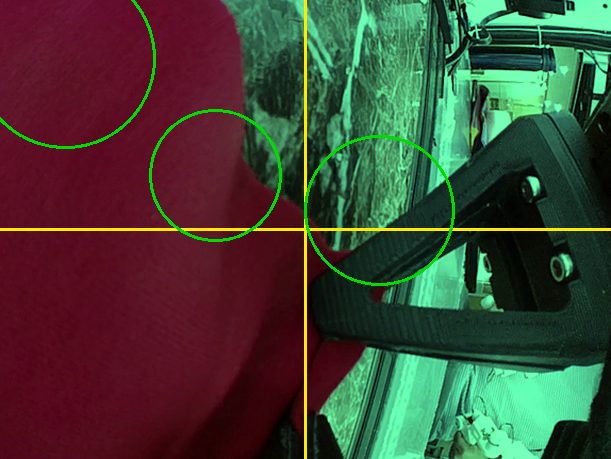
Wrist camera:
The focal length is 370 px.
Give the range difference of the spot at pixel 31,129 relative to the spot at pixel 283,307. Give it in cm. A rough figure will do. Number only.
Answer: -5
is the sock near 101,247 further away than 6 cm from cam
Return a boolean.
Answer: False
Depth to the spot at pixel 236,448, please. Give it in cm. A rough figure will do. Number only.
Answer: 7
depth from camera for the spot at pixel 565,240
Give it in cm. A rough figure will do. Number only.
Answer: 7
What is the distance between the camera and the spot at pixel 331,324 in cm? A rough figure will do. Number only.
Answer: 9
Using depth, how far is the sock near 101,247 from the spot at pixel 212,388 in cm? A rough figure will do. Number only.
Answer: 4
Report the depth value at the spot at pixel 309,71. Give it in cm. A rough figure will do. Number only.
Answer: 9
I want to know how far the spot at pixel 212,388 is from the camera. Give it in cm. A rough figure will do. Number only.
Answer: 6
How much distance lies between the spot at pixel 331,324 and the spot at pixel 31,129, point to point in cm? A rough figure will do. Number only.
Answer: 8
